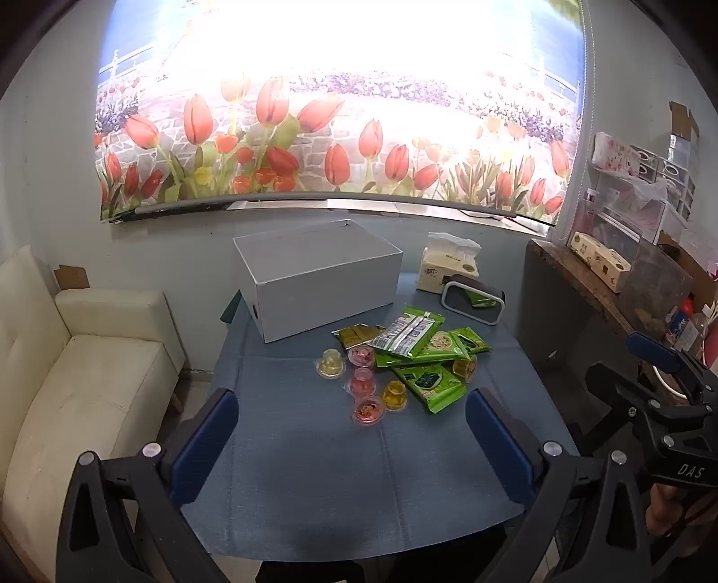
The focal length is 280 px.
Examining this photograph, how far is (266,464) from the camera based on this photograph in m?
0.290

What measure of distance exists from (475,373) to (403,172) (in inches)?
19.27

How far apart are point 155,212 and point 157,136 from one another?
223 mm

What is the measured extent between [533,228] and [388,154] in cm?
60.4

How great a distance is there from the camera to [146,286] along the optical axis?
2.468 ft

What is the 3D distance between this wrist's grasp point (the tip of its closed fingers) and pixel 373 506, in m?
0.235

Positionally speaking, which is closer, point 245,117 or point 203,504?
point 203,504

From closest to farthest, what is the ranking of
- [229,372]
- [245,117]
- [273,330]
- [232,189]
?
[229,372] → [273,330] → [245,117] → [232,189]

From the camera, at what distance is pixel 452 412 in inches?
14.75

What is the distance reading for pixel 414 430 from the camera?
0.349 metres

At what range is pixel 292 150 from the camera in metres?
0.554

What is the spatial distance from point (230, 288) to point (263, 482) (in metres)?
0.660

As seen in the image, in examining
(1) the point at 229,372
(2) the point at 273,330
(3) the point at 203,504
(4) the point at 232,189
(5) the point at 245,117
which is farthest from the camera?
(4) the point at 232,189

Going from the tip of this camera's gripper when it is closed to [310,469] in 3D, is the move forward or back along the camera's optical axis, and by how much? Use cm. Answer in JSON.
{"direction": "forward", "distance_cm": 16.3}

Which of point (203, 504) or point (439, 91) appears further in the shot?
point (439, 91)

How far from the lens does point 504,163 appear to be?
60.3cm

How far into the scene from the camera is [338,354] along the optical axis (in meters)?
0.420

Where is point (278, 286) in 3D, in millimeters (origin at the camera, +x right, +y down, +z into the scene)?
(-115, -35, 408)

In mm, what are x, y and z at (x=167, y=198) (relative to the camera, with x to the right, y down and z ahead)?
(-489, -290, 554)

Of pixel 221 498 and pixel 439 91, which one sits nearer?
pixel 221 498

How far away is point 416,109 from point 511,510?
0.787 m

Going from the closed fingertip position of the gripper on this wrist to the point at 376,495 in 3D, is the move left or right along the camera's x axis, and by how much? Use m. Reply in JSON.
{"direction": "right", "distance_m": 0.026}

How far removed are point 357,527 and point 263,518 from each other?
10.7cm

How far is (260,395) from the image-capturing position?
0.375 m

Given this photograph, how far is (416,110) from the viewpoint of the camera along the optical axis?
51.5cm

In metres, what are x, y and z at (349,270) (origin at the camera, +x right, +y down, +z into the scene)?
(-0.009, -0.068, 0.471)

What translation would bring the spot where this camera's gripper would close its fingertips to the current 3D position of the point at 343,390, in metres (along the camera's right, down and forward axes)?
(-0.017, 0.086, 0.268)
